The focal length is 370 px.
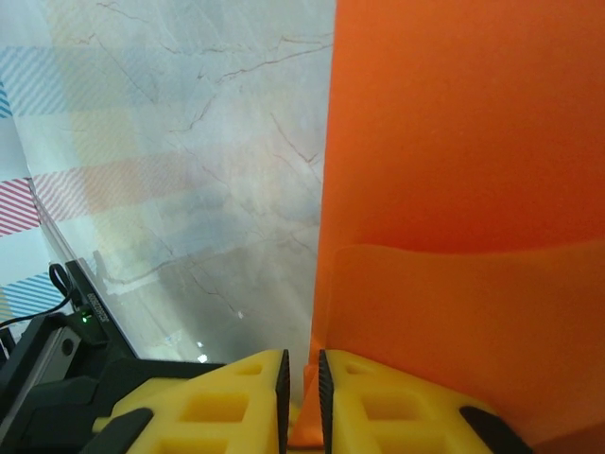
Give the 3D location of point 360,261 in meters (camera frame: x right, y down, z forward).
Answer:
(0.013, 0.007, 0.080)

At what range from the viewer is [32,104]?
330 millimetres

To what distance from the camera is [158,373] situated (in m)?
0.115

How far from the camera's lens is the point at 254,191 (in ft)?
0.349

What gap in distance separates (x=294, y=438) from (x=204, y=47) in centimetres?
11.3

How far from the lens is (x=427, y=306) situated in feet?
0.227

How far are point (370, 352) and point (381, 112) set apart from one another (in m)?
0.052

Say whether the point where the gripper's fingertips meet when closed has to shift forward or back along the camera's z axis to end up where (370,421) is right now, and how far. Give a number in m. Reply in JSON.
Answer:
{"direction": "back", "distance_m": 0.034}

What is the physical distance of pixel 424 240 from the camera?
2.65 inches

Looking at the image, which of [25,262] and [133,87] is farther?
[25,262]

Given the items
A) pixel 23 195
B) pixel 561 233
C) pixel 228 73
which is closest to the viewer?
pixel 561 233

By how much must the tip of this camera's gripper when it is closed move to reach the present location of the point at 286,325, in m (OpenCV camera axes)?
(-0.005, -0.005, 0.023)

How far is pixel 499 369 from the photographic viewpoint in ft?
0.200

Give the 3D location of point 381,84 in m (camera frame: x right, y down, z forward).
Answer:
(0.014, -0.025, 0.064)

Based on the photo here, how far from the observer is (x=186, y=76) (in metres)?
0.116

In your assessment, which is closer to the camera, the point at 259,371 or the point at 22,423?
the point at 259,371

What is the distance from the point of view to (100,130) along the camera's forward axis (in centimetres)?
19.9

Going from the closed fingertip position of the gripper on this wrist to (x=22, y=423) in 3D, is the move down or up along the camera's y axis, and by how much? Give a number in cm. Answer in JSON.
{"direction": "down", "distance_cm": 1.8}

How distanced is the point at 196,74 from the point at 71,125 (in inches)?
7.12

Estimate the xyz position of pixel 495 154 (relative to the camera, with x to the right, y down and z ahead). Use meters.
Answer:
(0.029, -0.011, 0.054)

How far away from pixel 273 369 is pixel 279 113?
0.058 meters

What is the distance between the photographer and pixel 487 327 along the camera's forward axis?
6.1cm

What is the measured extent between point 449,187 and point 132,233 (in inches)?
7.61

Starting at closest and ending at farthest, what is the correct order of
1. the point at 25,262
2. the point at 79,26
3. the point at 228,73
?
the point at 228,73
the point at 79,26
the point at 25,262

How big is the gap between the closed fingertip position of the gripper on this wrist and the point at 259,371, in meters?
0.019

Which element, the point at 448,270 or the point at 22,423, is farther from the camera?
the point at 22,423

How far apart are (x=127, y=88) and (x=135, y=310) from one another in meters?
0.166
